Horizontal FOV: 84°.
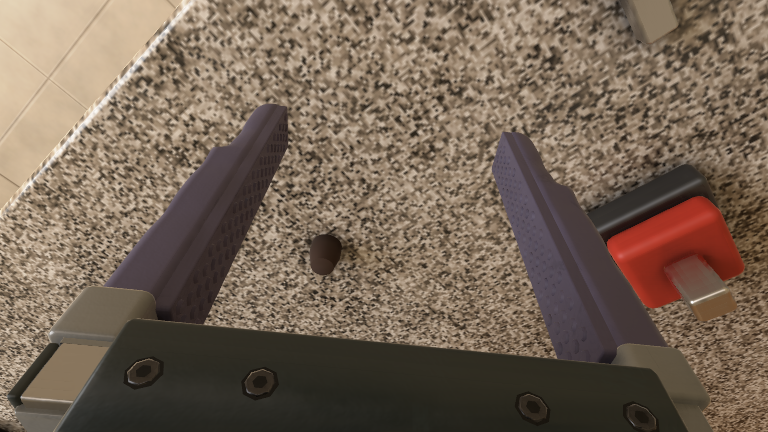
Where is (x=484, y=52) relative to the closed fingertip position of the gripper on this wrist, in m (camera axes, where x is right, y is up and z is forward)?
(0.065, 0.081, 0.124)

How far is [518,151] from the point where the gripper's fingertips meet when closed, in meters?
0.047

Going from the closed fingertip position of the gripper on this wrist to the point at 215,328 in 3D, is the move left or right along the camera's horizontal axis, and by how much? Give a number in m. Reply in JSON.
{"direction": "left", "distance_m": 0.028}

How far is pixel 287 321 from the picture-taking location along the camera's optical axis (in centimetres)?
45.7

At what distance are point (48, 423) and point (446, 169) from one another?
0.306m

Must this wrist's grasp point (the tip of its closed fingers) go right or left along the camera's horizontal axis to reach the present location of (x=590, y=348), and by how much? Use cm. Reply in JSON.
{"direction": "right", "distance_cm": 3.8}

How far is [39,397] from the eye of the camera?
60 mm

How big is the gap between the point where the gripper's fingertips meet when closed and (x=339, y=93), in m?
0.159

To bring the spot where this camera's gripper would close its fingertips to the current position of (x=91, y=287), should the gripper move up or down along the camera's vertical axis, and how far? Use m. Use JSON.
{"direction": "down", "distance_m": 0.043}

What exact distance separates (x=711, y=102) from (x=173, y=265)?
36.4cm

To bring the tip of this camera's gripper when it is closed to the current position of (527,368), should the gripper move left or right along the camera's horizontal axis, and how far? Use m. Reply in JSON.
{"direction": "right", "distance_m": 0.018}

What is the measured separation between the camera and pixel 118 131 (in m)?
0.332

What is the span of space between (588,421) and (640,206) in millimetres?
323

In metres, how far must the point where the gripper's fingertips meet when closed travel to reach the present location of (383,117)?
0.159

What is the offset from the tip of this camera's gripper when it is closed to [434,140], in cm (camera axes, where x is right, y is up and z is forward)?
(3.5, 2.8, 16.3)

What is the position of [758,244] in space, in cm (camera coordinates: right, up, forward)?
(33.1, -2.5, 37.7)

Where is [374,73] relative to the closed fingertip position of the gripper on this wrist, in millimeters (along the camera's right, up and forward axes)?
(-10, 70, 134)

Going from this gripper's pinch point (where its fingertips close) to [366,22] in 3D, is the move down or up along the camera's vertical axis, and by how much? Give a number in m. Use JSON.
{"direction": "up", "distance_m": 0.097}

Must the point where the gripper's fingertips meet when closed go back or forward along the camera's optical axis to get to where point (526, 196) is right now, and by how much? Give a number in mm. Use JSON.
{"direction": "back", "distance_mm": 37}

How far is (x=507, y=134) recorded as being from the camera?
160 mm
